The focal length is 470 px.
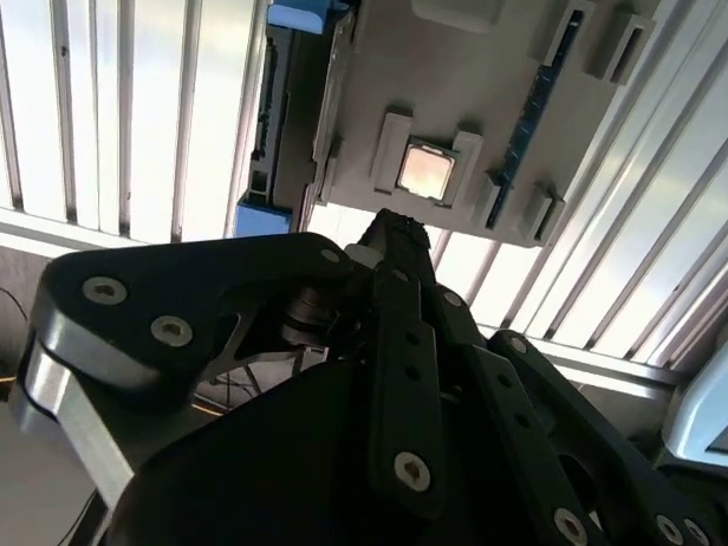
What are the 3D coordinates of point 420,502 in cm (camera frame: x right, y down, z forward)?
(0.7, 3.0, 6.1)

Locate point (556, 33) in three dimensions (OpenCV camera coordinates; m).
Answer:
(0.106, -0.132, 0.254)

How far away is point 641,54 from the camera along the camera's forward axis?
0.938 ft

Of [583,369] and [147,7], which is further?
[583,369]

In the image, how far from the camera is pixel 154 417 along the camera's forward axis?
0.070 metres

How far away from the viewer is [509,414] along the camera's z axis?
0.084m

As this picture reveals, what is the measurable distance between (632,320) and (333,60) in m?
0.356

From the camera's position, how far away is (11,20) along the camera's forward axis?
287 mm

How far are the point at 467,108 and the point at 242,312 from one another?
0.814 ft

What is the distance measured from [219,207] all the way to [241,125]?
0.066 meters

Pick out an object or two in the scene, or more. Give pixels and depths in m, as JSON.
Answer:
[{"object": "holder", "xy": [486, 59], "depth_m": 0.281}, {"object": "disk", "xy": [283, 106], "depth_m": 0.160}]

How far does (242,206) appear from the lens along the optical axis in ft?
0.590

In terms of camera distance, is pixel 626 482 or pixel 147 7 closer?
pixel 626 482

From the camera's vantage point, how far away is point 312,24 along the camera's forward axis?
137 millimetres

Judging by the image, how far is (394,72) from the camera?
28.6 centimetres

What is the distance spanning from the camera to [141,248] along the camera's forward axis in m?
0.084

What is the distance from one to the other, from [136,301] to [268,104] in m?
0.106

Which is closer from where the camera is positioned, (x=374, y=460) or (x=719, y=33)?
(x=374, y=460)
